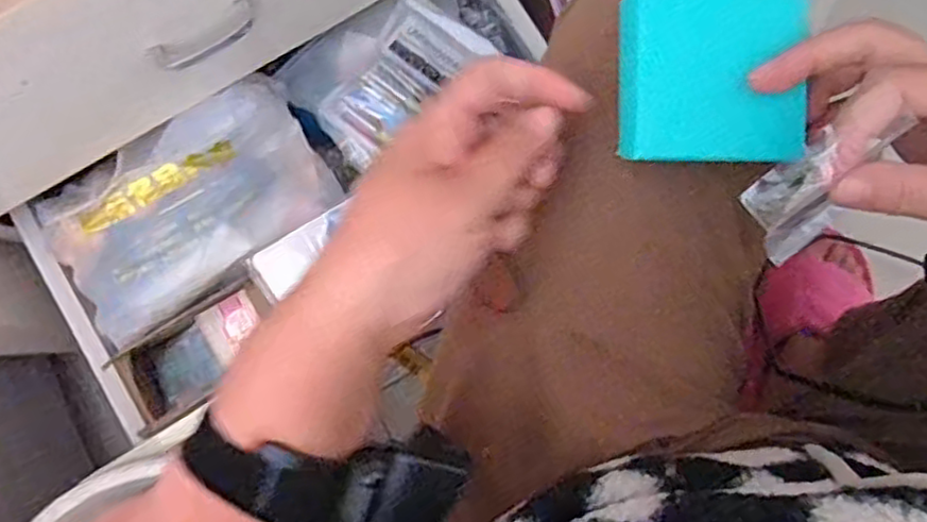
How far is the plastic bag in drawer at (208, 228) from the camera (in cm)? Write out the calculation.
Opposite edges: (74, 285), (304, 134)
Real size ≈ 21.7 cm
Size in pixels = sqrt((304 - 74)^2 + (285 - 134)^2) = 275 px
Focal length ≈ 700 px
Depth = focal length * real size / size in pixels = 700 * 21.7 / 275 = 55.2 cm
